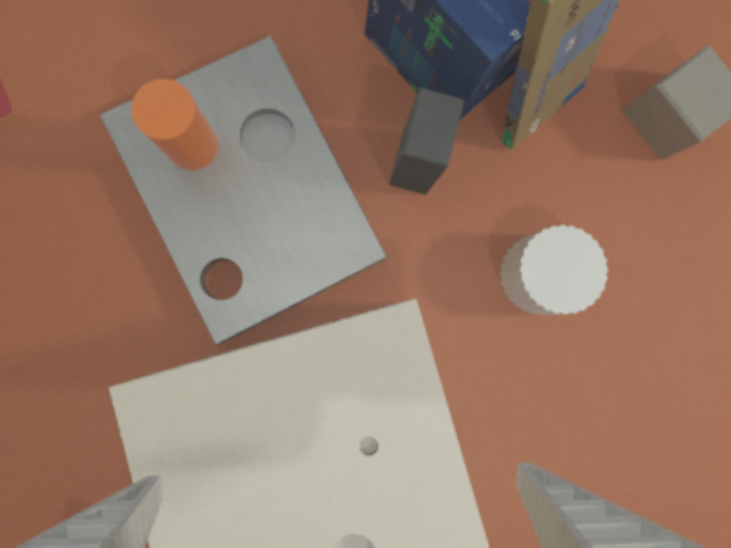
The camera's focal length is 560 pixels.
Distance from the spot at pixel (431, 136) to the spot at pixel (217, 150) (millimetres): 102
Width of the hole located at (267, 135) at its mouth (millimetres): 26
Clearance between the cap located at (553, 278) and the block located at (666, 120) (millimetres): 67
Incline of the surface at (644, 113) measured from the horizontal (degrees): 90
